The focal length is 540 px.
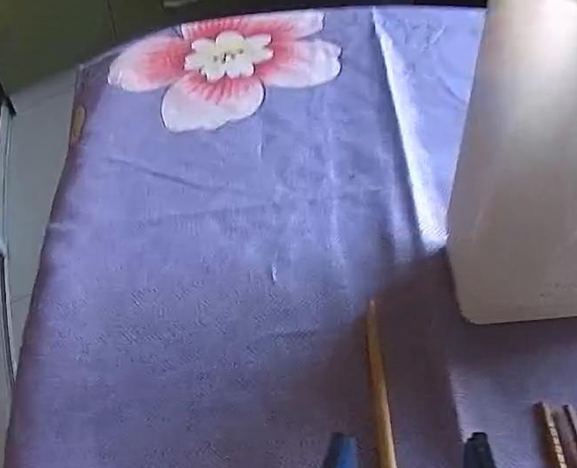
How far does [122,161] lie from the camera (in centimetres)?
31.0

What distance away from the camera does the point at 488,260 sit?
184 mm

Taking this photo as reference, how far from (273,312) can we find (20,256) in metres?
1.21

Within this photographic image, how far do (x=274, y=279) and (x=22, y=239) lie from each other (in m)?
1.23

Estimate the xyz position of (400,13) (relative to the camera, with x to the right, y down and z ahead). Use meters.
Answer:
(0.079, -0.176, 0.394)

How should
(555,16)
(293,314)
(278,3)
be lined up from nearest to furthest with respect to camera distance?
(555,16), (293,314), (278,3)

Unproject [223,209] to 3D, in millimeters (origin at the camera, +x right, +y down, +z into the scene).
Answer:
(-34, -13, 277)

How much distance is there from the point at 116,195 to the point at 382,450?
0.20m

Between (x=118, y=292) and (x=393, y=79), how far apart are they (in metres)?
0.21

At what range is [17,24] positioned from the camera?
4.603 feet

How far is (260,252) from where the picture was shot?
0.26 metres

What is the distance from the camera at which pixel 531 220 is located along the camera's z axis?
0.16 meters

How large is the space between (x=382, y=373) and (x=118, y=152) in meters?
0.21

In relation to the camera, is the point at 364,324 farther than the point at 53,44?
No

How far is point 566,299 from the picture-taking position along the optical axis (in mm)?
203

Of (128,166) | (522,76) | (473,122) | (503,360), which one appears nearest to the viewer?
(522,76)

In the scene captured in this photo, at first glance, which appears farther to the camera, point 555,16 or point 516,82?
point 516,82

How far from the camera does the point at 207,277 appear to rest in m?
0.25

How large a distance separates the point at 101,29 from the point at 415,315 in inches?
63.92

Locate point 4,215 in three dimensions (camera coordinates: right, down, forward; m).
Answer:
(-0.780, -0.078, 1.331)

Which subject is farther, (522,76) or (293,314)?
(293,314)

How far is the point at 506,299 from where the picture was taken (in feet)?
0.66

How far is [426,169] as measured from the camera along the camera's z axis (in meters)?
0.28
